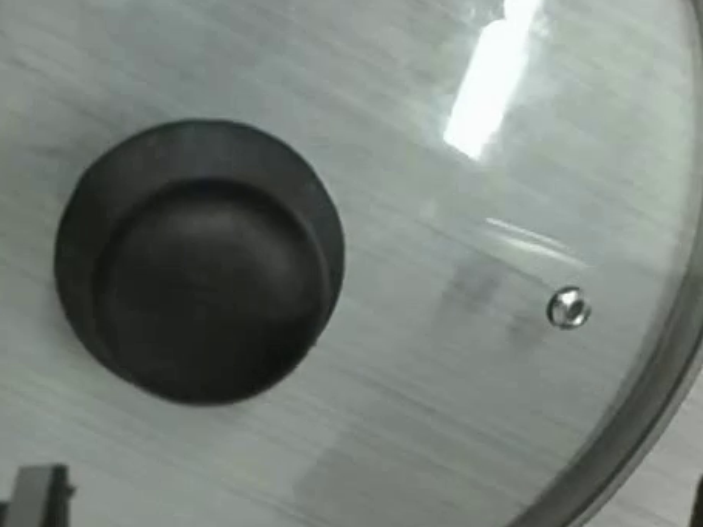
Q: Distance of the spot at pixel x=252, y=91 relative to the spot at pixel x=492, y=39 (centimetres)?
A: 5.3 centimetres
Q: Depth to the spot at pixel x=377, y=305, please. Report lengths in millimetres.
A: 278 millimetres
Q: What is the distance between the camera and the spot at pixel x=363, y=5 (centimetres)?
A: 25.7 centimetres
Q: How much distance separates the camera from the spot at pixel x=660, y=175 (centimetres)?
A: 28.0 centimetres
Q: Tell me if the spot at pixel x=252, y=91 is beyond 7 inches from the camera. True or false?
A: true
